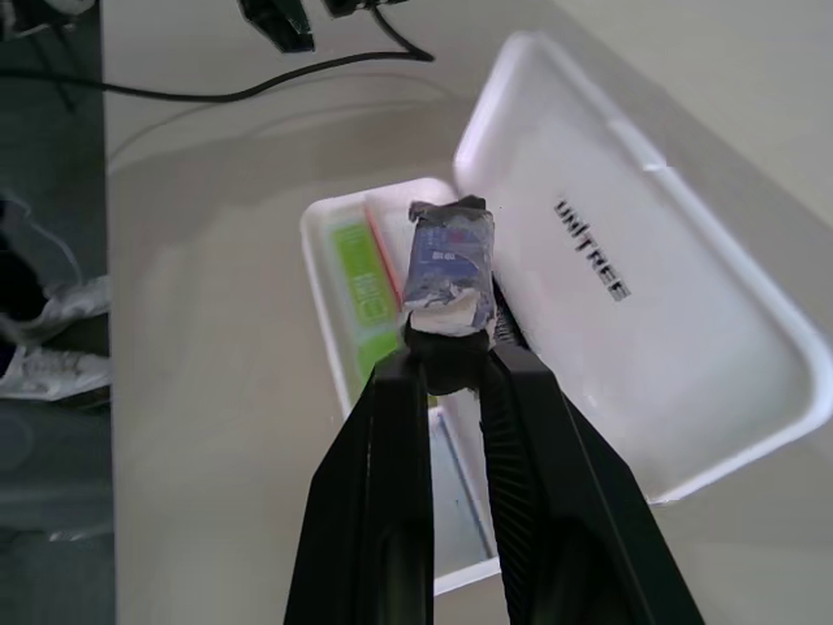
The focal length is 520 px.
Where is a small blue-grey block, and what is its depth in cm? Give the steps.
Pixel: (448, 262)
Edge pixels: (409, 270), (491, 268)
Apparent span = √((491 - 409)² + (270 - 268)²) = 82 px
Real span ≈ 1.6 cm
Distance from the camera = focal length · real span / apparent span = 520 · 1.6 / 82 = 10.1 cm
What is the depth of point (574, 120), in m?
0.20
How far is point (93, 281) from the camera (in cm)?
100.7
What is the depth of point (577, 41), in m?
0.41
